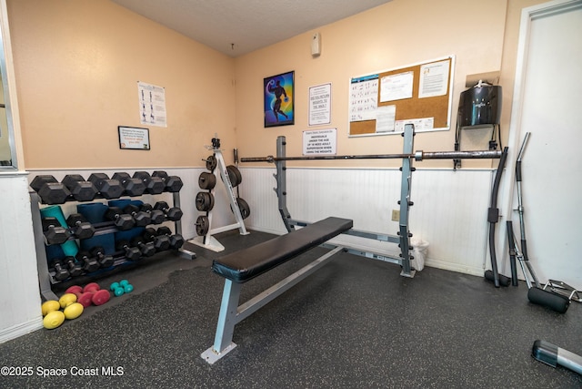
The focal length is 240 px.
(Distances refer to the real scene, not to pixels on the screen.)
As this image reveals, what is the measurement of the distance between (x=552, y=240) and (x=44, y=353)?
3.60m

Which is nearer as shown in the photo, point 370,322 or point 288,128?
point 370,322

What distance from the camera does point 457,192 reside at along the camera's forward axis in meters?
2.26

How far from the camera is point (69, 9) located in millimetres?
2201

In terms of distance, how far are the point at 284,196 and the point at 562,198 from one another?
2385mm

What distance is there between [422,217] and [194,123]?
304 cm

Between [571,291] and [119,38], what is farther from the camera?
[119,38]

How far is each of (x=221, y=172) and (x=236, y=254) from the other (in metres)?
1.96

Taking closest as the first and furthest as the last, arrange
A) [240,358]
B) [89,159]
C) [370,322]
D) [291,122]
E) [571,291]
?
1. [240,358]
2. [370,322]
3. [571,291]
4. [89,159]
5. [291,122]

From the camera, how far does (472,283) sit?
6.84 ft

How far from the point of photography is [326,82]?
9.66 ft

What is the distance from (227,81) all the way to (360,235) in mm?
3040

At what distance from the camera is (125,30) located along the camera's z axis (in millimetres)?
2584

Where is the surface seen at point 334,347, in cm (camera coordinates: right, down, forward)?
(24, 85, 135)

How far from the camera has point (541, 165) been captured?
2.01 metres

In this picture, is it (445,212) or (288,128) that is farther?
(288,128)

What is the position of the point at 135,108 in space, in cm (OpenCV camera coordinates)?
(-173, -96, 272)

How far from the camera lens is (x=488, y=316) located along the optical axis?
1.64 m

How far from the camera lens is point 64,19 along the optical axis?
2174 mm

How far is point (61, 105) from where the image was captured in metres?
2.22

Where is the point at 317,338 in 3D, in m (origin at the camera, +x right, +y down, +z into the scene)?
(0.16, 0.84, 1.42)

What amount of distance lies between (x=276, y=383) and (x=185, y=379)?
43cm

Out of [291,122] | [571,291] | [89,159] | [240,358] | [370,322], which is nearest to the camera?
[240,358]
